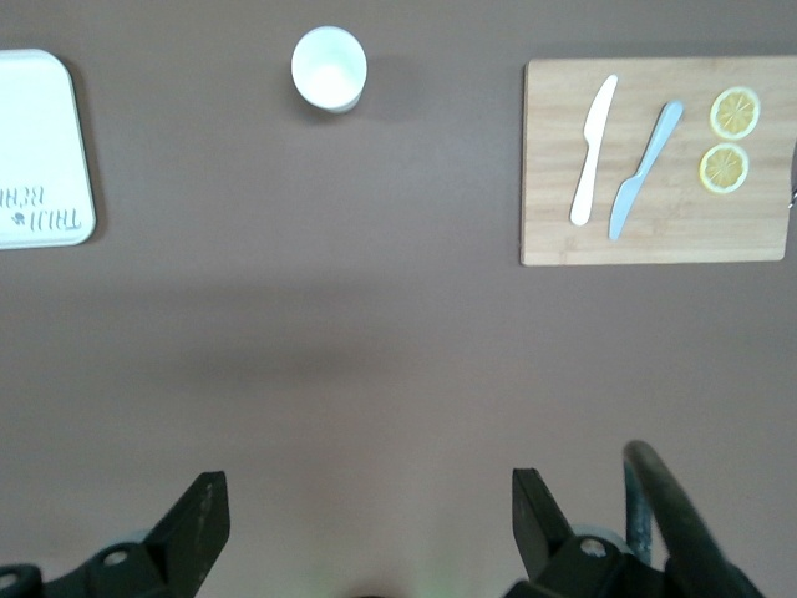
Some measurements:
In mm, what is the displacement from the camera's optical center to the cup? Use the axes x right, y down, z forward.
(-76, -248, 499)
